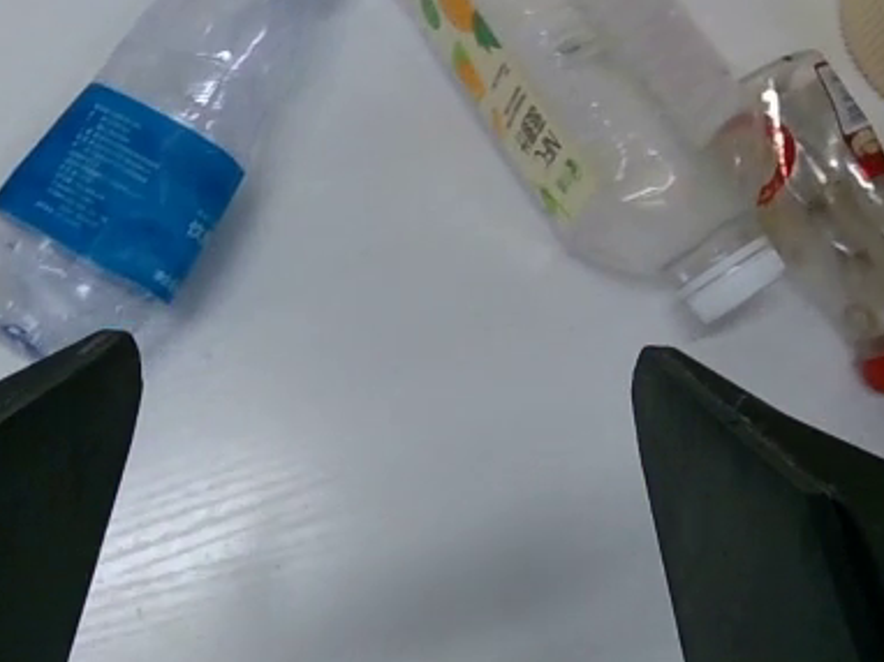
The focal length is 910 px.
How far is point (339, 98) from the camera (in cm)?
41.5
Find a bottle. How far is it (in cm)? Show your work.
Position in the image: (86, 244)
Edges: (85, 90), (245, 170)
Size in pixels = √((245 - 85)² + (170 - 90)²) = 179 px
True size ≈ 6.9 cm
Depth = focal length × true size / size in pixels = 910 × 6.9 / 179 = 35.1 cm
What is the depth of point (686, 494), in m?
0.12
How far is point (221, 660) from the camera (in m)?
0.34
